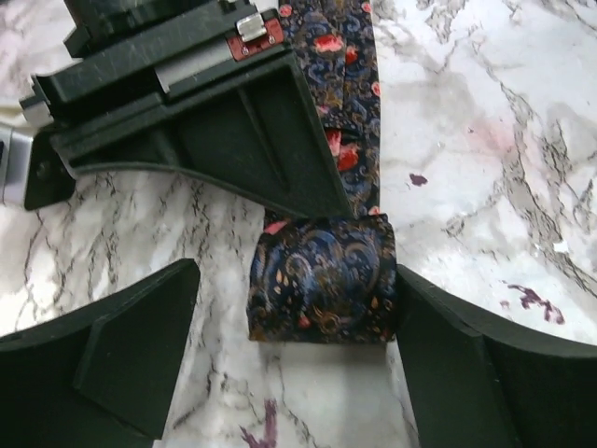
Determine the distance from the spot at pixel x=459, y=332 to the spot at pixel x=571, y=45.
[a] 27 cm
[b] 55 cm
a
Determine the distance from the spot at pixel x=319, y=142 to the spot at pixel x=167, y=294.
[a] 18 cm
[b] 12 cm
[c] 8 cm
c
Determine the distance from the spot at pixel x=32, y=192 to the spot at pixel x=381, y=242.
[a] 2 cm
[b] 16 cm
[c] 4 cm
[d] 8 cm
b
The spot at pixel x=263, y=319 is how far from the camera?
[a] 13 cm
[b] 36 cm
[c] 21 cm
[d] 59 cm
a
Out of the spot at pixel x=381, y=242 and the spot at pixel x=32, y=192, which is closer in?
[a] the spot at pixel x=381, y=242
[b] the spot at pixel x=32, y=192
a
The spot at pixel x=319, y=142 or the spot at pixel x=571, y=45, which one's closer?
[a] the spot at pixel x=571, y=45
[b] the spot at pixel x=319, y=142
b
